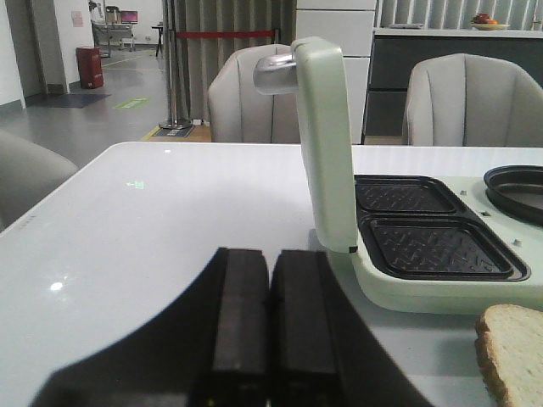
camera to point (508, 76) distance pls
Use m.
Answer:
1.328
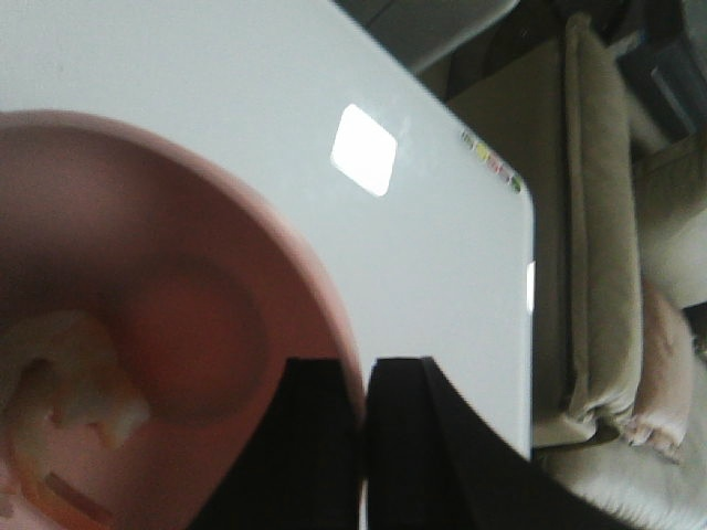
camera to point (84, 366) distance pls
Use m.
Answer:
0.171
